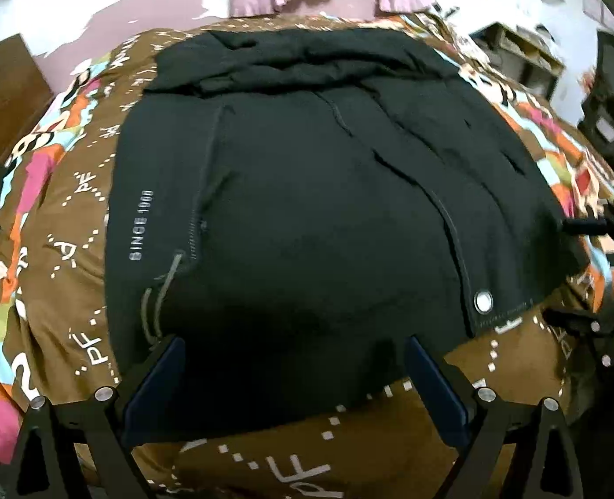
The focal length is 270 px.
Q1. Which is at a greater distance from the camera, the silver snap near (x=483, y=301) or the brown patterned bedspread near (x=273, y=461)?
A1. The silver snap.

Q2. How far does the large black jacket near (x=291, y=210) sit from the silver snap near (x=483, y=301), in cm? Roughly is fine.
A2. 14 centimetres.

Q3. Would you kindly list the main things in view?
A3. There is a black garment, a brown patterned cloth with colorful areas, dark gripper fingers, and some furniture in the background.

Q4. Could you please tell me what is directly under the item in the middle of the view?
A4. The brown patterned cloth

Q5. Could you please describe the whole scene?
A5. A black garment with a zipper, a silver snap and the white text "SINCE 1960" is spread out on a brown patterned cloth with colorful areas along its sides. Dark gripper fingers reach in from the bottom edge, and more dark mechanical parts are visible at the right.

